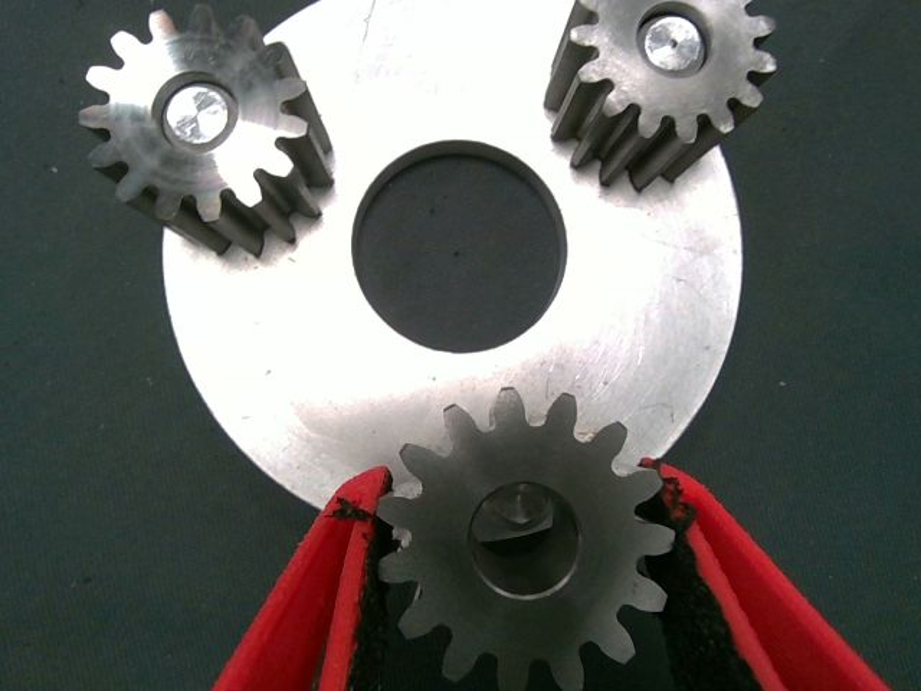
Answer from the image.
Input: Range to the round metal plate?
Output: 12.4 centimeters
